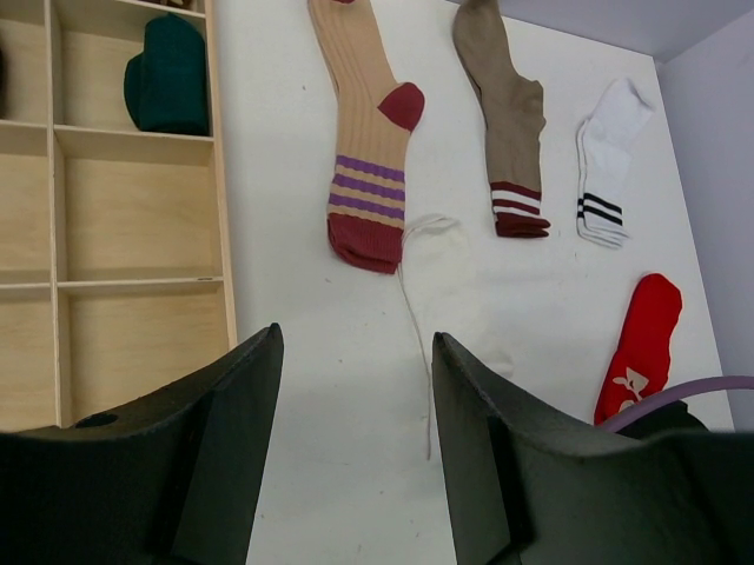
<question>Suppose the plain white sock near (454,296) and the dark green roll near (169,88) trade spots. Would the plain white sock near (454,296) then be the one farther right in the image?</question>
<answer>no</answer>
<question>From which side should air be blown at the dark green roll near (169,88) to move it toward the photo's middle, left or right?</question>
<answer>left</answer>
